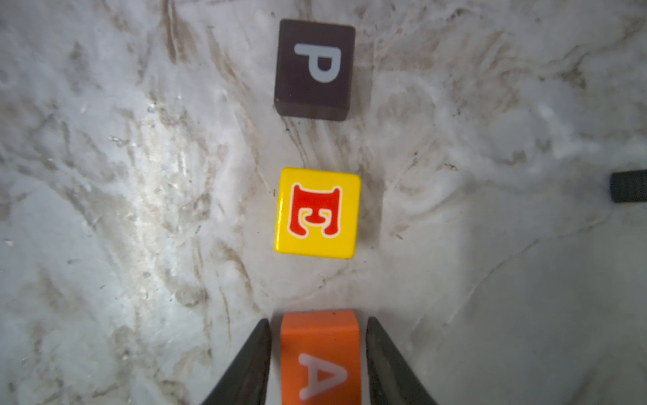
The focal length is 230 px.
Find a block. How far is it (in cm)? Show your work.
Location: (315, 45)
Opposite edges: (276, 67), (352, 73)
Apparent span = sqrt((352 - 276)**2 + (73 - 67)**2) = 76 px
True span ~ 2.8 cm
Depth = focal length * true span / apparent span = 230 * 2.8 / 76 = 8.5 cm
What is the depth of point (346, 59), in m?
0.086
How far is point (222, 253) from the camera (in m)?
0.098
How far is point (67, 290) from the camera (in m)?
0.096
